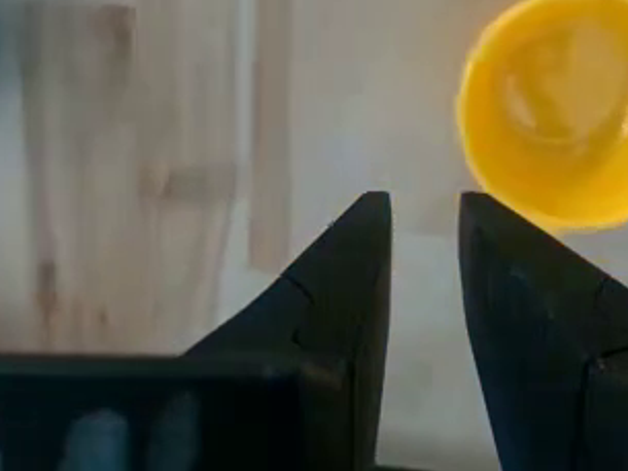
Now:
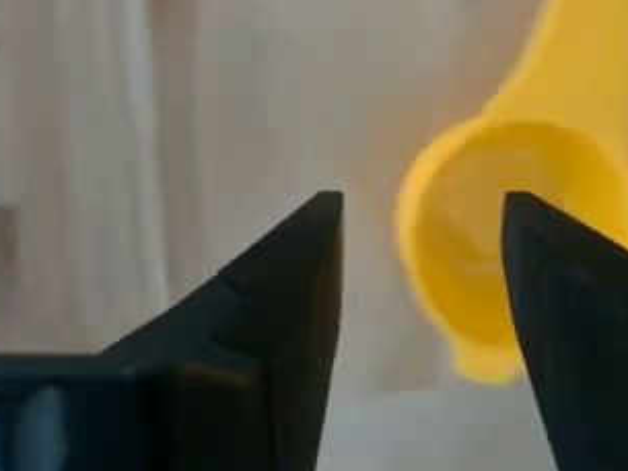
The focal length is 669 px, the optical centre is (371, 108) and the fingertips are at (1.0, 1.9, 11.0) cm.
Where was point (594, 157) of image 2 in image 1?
out of view
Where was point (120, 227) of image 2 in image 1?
[217, 44]
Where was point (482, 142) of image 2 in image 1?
[554, 14]
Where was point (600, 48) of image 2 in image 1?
out of view
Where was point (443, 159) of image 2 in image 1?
[512, 24]
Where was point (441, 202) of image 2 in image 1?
[506, 72]
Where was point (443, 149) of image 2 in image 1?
[514, 13]
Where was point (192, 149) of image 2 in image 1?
out of view
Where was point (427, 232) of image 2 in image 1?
[485, 104]
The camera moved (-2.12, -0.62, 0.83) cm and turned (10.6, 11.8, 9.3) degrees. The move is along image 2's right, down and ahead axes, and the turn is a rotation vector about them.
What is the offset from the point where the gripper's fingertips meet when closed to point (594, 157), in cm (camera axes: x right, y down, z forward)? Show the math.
In image 1: out of view, so can't triangulate
Depth ~ 19.2 cm
Right of the camera = (x - centre x) * depth / focal length = (594 - 371) * 19.2 / 669 = 6.4 cm
Down from the camera = (y - centre y) * depth / focal length = (157 - 108) * 19.2 / 669 = 1.4 cm
From the fingertips = (right, down, depth) - fingertips = (6.4, 1.4, 19.2) - (1.0, 1.9, 11.0) = (5.4, -0.5, 8.2) cm
Between the fingers? no
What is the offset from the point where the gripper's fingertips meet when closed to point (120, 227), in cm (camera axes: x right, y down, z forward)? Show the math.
In image 1: (217, 44)
Lens distortion: small
With the camera's turn undone = (217, 44) rotated by (-10.6, -11.8, -9.3) degrees = (63, 208)
Parallax in x = 63 - 120 = -57 px
Pixels from centre = 63 - 371 = -308 px
Depth = (focal length * move right - pixels from centre * move ahead) / parallax = (669 * (-2.12) - (-308) * 0.83) / (-57) = (-1418.28 - (-255.64)) / (-57) = -1162.64 / (-57) = 20.4 cm
Right of the camera = (x - centre x) * depth / focal length = (120 - 371) * 20.4 / 669 = -7.7 cm
Down from the camera = (y - centre y) * depth / focal length = (227 - 108) * 20.4 / 669 = 3.6 cm
From the fingertips = (right, down, depth) - fingertips = (-7.7, 3.6, 20.4) - (1.0, 1.9, 11.0) = (-8.7, 1.7, 9.4) cm
Between the fingers? no
